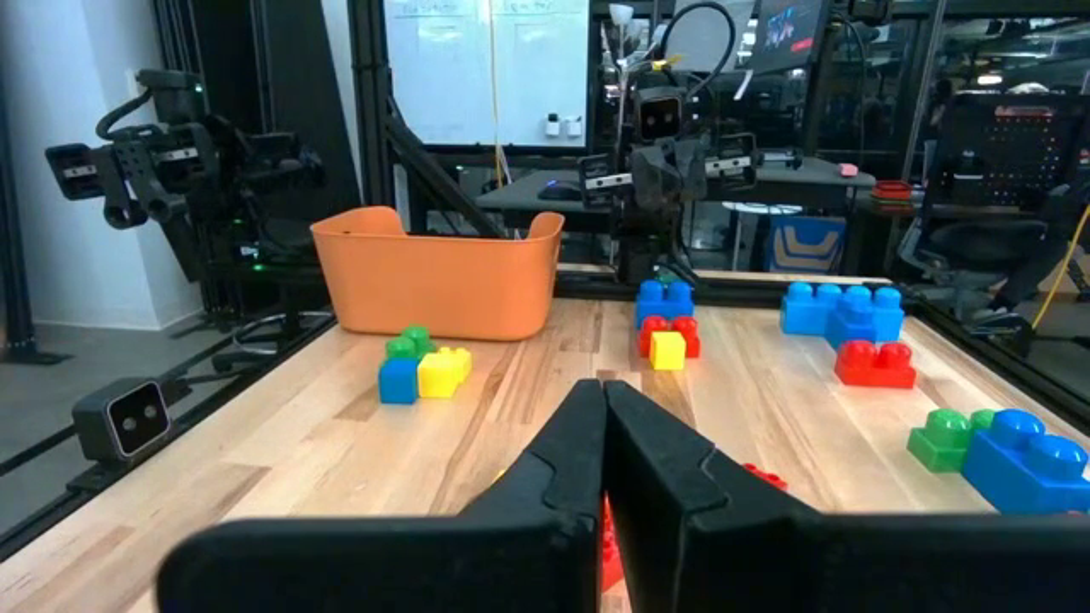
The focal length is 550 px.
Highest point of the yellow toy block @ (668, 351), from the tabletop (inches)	1.2
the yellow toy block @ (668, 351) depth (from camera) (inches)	22.0
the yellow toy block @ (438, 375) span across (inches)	1.5
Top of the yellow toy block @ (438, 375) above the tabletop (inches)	1.3
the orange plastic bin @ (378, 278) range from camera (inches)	23.5
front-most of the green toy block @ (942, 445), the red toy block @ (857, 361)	green toy block
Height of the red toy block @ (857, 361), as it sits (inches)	1.3
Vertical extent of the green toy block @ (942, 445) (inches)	1.4
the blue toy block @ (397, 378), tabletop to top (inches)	1.4
